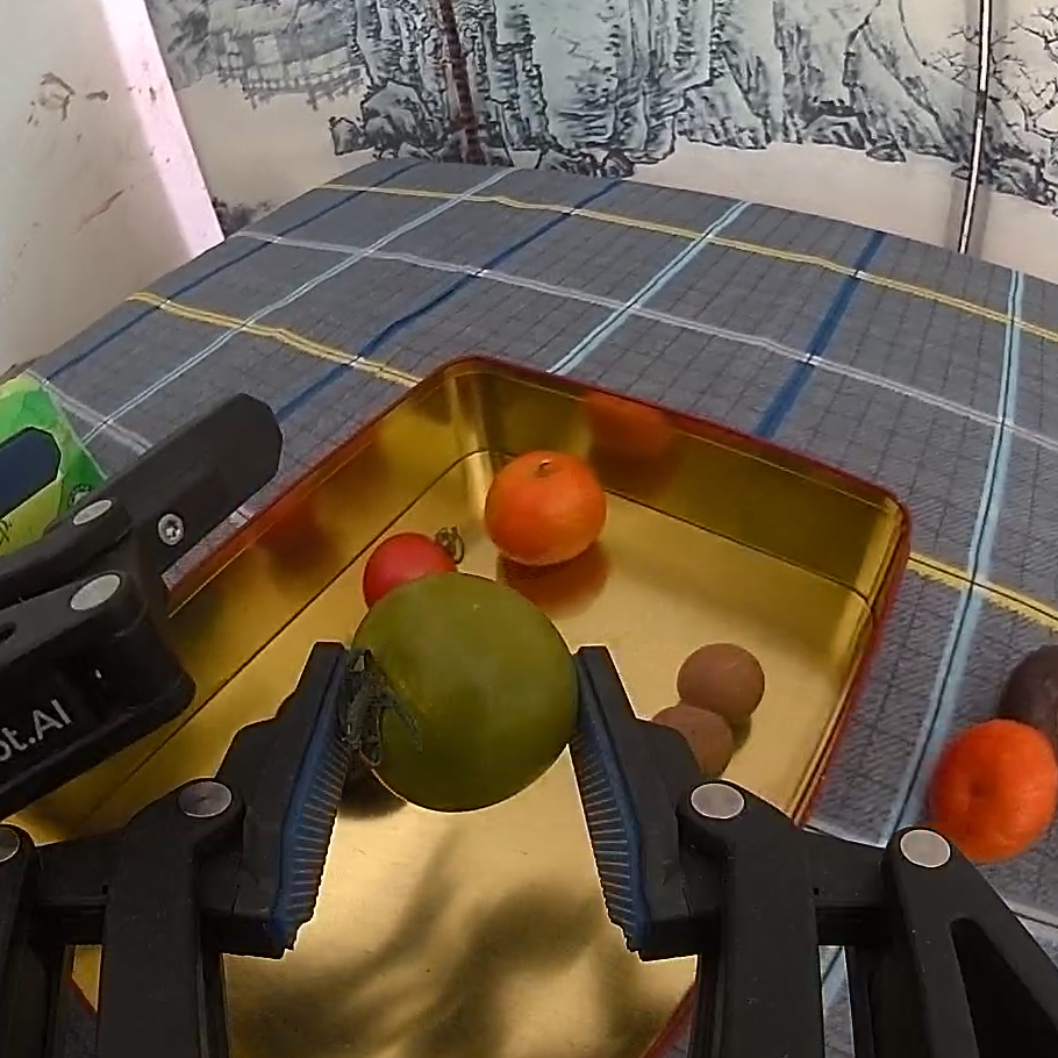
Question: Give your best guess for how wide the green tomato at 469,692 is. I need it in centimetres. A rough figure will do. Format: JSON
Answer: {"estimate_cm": 3}

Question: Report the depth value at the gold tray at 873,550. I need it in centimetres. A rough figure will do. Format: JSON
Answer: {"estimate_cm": 20}

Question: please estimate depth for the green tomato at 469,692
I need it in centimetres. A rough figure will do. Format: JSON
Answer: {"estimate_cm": 10}

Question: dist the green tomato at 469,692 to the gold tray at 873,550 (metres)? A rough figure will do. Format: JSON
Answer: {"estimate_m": 0.16}

